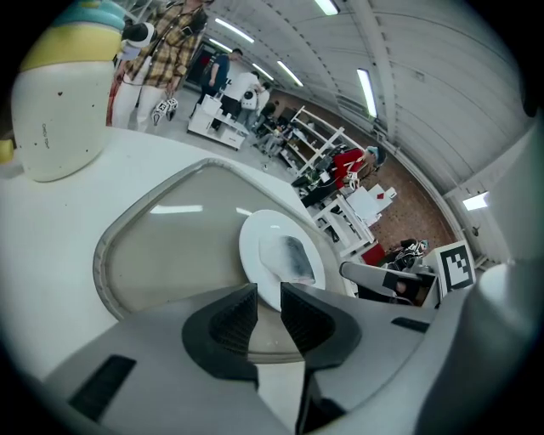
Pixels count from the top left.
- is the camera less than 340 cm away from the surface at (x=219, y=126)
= Yes
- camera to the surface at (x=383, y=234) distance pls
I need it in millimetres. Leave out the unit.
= 2645
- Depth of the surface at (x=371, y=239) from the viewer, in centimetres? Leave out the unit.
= 107.8
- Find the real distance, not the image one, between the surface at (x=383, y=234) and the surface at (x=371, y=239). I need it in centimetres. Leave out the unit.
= 243.7
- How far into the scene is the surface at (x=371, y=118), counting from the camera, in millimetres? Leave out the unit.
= 2328
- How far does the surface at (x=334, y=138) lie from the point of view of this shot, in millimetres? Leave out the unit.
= 3033
